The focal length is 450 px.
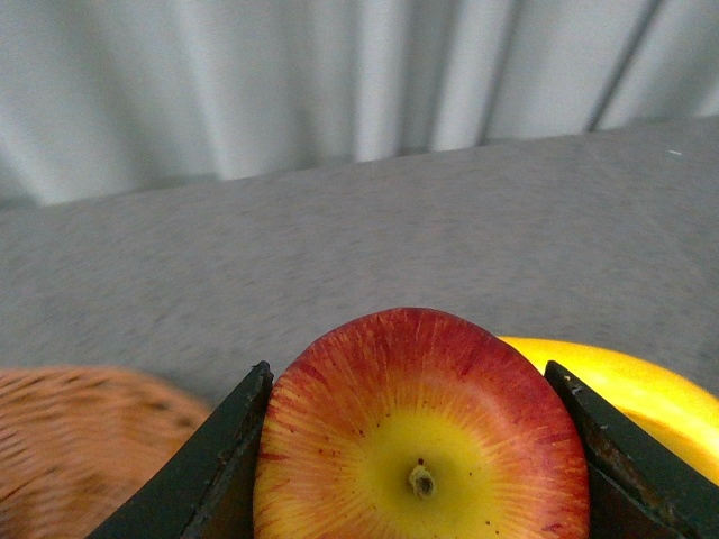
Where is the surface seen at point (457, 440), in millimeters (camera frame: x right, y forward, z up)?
(17, 78, -29)

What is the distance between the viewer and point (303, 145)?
39.9 cm

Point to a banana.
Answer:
[640, 393]

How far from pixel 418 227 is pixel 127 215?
0.23 m

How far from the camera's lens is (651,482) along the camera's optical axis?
0.07 m

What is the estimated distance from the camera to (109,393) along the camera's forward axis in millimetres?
191

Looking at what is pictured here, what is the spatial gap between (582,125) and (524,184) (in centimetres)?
11.4

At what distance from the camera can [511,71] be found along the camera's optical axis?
0.40 meters

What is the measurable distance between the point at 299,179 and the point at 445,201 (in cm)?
12.4

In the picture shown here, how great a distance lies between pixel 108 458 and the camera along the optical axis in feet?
0.70

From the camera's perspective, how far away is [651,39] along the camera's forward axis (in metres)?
0.38

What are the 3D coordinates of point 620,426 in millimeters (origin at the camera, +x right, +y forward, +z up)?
(45, 76, -26)

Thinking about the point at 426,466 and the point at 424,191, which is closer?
the point at 426,466

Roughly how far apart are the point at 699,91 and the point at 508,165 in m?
0.23

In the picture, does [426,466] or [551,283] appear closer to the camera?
[426,466]

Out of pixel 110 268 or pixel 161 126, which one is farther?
pixel 161 126

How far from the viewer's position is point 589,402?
81mm

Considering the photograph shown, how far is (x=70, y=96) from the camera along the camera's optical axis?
308mm
